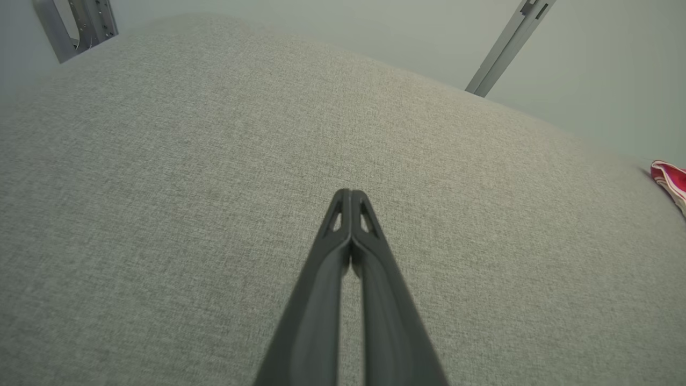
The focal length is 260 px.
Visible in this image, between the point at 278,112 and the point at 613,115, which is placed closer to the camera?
the point at 278,112

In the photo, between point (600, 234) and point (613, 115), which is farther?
point (613, 115)

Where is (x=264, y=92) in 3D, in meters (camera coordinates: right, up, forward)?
(-0.073, 0.094, 0.244)

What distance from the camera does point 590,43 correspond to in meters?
0.577

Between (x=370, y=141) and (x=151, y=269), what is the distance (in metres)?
0.183

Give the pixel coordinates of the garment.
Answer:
(670, 179)

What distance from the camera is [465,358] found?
0.154 metres

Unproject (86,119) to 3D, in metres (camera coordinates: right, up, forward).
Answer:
(-0.179, 0.051, 0.176)

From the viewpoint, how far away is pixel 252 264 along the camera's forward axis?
0.150 metres

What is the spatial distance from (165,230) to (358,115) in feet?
0.615

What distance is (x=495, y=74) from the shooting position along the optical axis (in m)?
0.658

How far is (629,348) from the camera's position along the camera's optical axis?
7.28 inches

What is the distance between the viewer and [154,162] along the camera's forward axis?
0.169 m

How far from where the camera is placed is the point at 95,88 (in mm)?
196

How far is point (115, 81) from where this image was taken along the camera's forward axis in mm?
206

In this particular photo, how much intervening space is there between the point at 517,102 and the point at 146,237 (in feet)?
2.793

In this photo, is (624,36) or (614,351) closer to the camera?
(614,351)

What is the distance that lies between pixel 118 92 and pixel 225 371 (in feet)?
0.714
